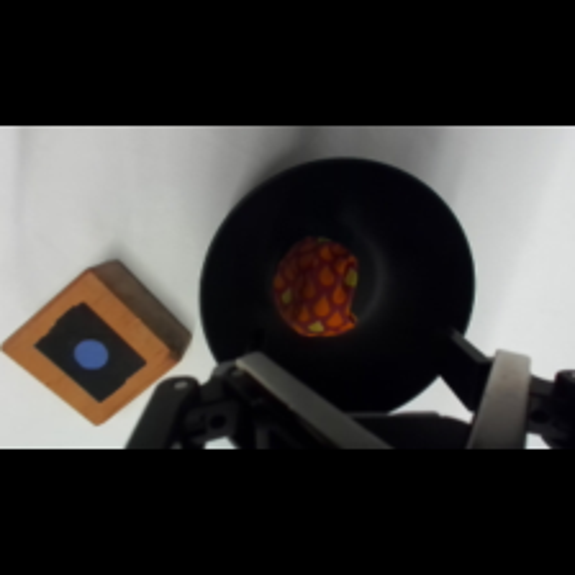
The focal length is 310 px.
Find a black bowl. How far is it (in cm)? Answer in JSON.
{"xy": [417, 263], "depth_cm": 22.7}
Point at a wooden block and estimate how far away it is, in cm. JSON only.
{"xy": [103, 340], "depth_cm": 21.4}
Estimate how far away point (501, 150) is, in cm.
24.0
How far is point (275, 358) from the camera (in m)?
0.243
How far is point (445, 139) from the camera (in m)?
0.235
